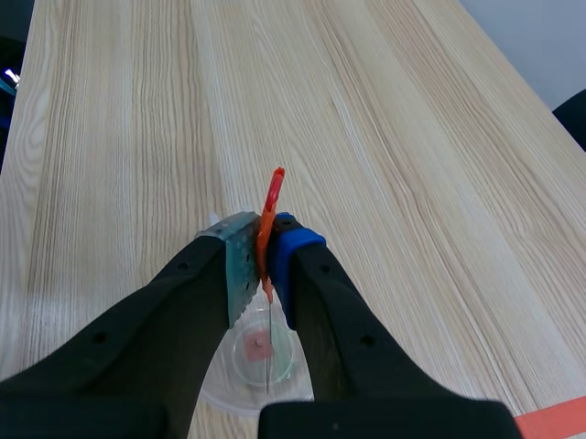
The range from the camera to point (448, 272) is 30.7 centimeters.
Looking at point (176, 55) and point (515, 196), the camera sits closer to point (515, 196).
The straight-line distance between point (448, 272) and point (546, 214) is 12.7 centimeters.
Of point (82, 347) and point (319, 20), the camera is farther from point (319, 20).
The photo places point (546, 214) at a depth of 34.2 centimeters.
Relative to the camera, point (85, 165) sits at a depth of 34.4 centimeters.
